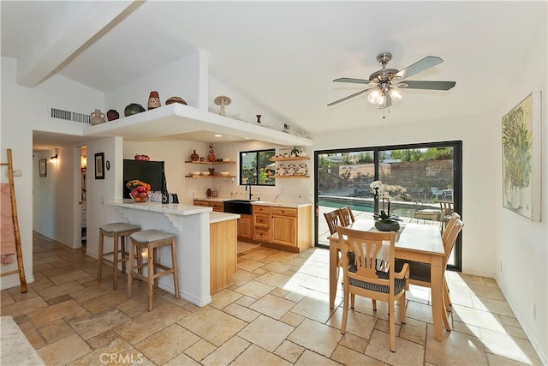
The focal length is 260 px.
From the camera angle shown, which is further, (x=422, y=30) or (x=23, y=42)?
(x=23, y=42)

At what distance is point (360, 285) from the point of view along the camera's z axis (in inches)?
92.9

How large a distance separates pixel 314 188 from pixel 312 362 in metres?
3.55

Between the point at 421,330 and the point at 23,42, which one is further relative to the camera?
the point at 23,42

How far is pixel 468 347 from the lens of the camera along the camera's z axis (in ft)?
7.13

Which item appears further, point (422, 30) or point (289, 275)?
point (289, 275)

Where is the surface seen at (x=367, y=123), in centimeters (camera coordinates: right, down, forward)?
(162, -102, 443)

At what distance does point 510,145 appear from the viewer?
280 centimetres

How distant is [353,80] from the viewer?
2246 millimetres

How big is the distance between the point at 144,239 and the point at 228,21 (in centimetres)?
243

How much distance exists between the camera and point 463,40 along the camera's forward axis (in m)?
2.30

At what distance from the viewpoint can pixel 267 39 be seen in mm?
2615

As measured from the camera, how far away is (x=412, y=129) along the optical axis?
4188 millimetres

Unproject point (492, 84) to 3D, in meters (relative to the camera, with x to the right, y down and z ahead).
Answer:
(2.52, -1.13, 2.94)

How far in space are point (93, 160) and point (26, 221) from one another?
1.33 metres

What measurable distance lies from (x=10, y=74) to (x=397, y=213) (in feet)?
19.9

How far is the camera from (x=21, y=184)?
3.45 metres

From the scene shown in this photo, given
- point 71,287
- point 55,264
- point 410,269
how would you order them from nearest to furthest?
point 410,269, point 71,287, point 55,264

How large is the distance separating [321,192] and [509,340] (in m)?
3.41

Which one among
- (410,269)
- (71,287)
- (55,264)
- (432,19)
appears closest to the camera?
(432,19)

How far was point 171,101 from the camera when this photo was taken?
2.72m

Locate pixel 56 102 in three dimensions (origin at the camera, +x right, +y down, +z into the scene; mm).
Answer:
(-3163, -1173, 3725)

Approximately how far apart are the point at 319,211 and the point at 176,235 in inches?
120
